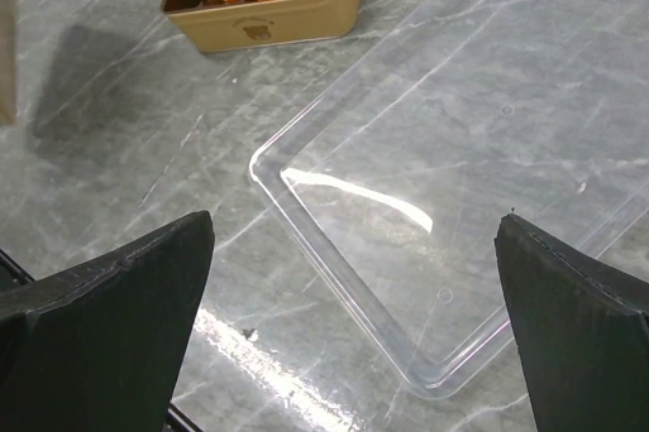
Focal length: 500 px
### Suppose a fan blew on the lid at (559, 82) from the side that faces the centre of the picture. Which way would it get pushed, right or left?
right

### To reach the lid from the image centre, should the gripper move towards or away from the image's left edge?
away from

